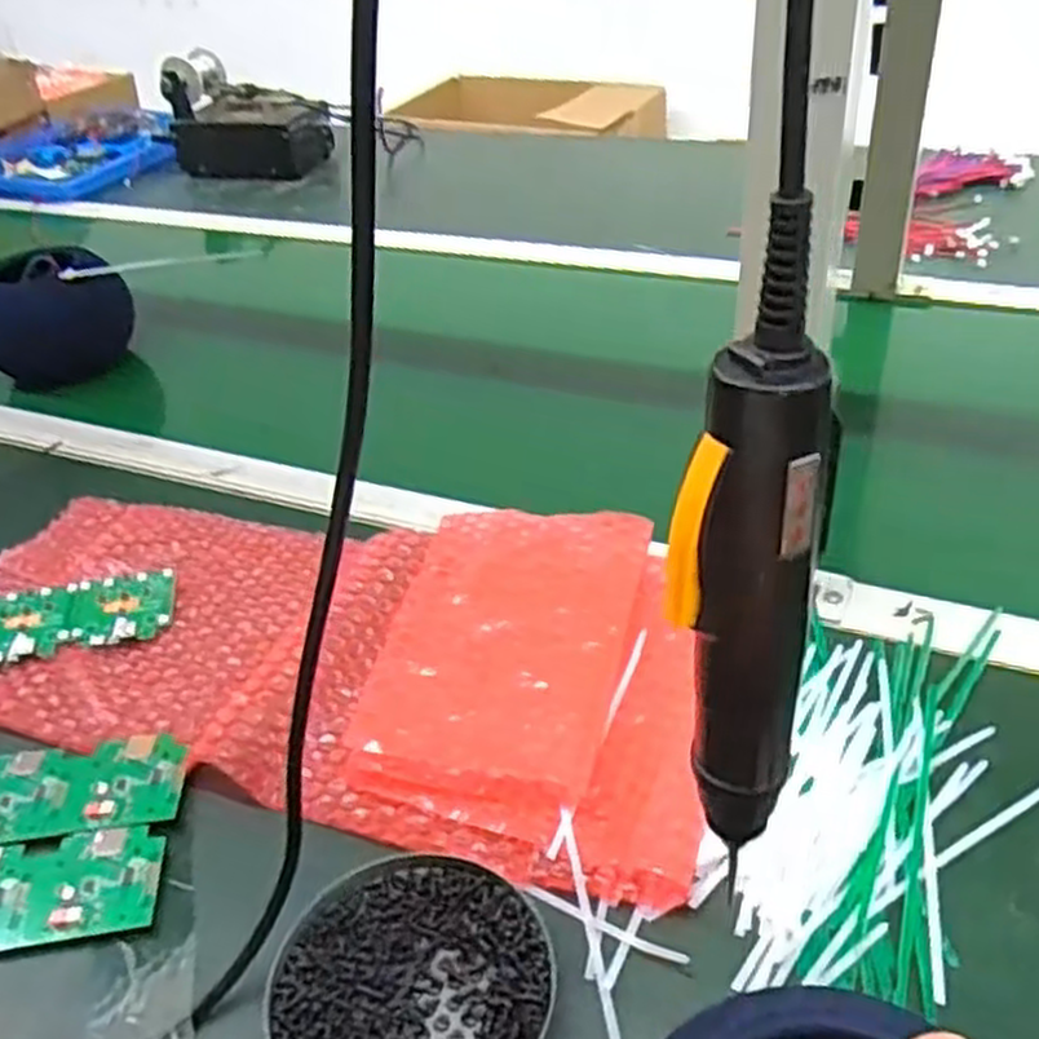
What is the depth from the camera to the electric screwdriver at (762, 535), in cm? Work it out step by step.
Edge pixels: (810, 194), (709, 827)
Physical size across the view ≈ 18.8 cm
Apparent size = sqrt((810 - 709)^2 + (827 - 194)^2) = 641 px
Focal length ≈ 970 px
Distance = focal length * physical size / apparent size = 970 * 18.8 / 641 = 28.4 cm
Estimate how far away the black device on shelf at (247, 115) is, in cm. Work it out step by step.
Edge pixels: (171, 113), (329, 113)
Physical size across the view ≈ 20.9 cm
Apparent size = 329 - 171 = 158 px
Distance = focal length * physical size / apparent size = 970 * 20.9 / 158 = 128.3 cm
